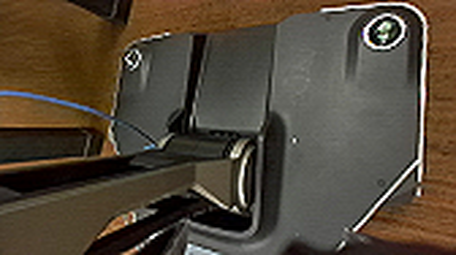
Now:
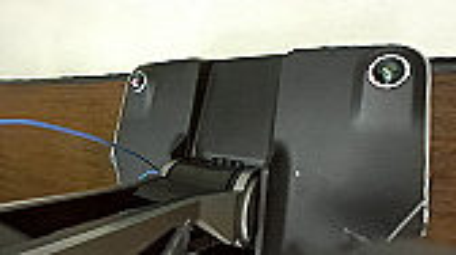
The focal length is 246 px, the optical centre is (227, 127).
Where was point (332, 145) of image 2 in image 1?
[327, 110]
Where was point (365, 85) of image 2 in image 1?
[359, 48]
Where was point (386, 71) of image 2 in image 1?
[381, 32]
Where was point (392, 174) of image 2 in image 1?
[386, 136]
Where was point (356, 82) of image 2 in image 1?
[351, 46]
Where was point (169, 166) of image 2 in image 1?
[166, 139]
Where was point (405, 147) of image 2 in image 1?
[400, 109]
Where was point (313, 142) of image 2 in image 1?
[308, 109]
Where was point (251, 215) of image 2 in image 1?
[248, 183]
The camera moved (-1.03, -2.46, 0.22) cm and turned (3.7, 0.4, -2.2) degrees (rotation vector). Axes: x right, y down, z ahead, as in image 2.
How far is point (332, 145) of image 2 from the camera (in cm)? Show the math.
In image 1: (327, 110)
Lens distortion: small
Without the rotation = (327, 110) rotated by (-3.7, -0.4, 2.2) degrees = (325, 130)
Parallax in y = 130 - 145 = -15 px
Pixels from centre = 130 - 127 = 3 px
Depth = (focal length * move down - pixels from centre * move ahead) / parallax = (246 * (-2.46) - 3 * 0.22) / (-15) = (-605.16 - 0.66) / (-15) = -605.82 / (-15) = 40.4 cm
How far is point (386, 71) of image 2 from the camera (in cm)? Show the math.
In image 1: (381, 32)
Lens distortion: small
Without the rotation = (381, 32) rotated by (-3.7, -0.4, 2.2) degrees = (378, 56)
Parallax in y = 56 - 71 = -15 px
Pixels from centre = 56 - 127 = -71 px
Depth = (focal length * move down - pixels from centre * move ahead) / parallax = (246 * (-2.46) - (-71) * 0.22) / (-15) = (-605.16 - (-15.62)) / (-15) = -589.54 / (-15) = 39.3 cm
